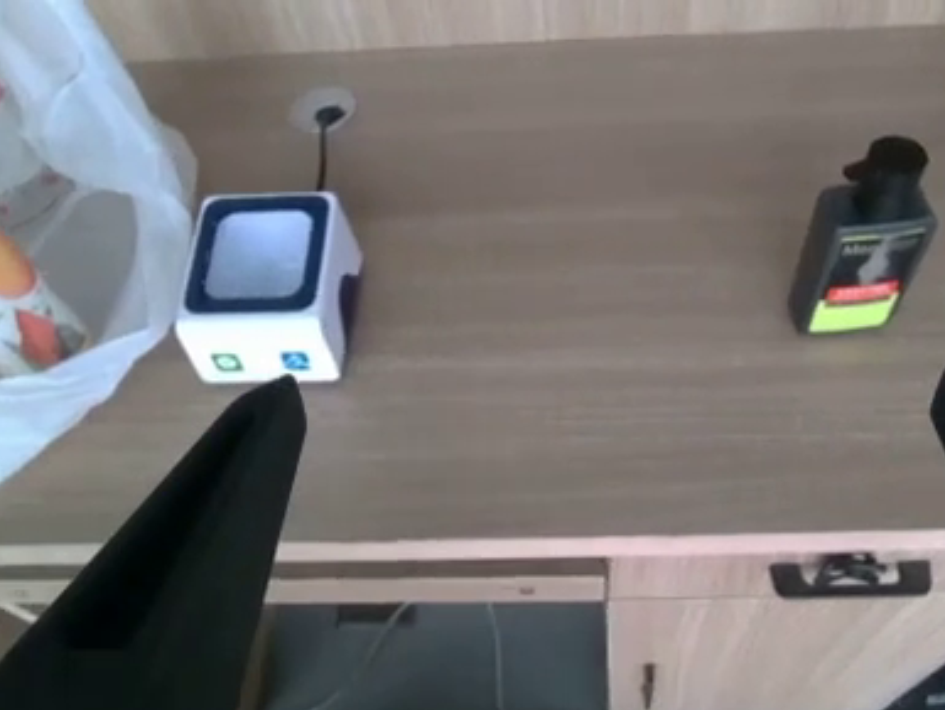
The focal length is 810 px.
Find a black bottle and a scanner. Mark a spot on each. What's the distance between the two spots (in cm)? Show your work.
Black bottle: at (860, 246), depth ≈ 45.0 cm
Scanner: at (268, 291), depth ≈ 49.6 cm
Offset across the image ≈ 34.9 cm
Depth offset = 49.6 − 45.0 = 4.6 cm
Distance = √(offset across the image² + depth offset²) = √(34.9² + 4.6²) = 35.2 cm
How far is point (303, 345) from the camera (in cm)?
49.7
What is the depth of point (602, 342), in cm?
53.0
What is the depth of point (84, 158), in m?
0.584
